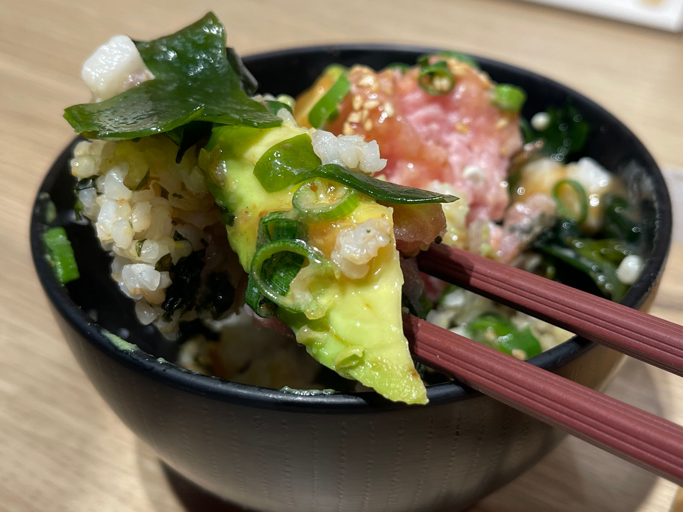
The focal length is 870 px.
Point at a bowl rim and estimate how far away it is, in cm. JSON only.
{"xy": [345, 401], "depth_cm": 13.6}
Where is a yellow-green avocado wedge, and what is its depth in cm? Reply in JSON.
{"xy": [351, 301], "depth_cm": 14.0}
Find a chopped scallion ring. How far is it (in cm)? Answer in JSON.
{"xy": [275, 283], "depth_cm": 14.5}
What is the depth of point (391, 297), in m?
0.14
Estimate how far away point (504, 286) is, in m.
0.16
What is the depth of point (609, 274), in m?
0.20
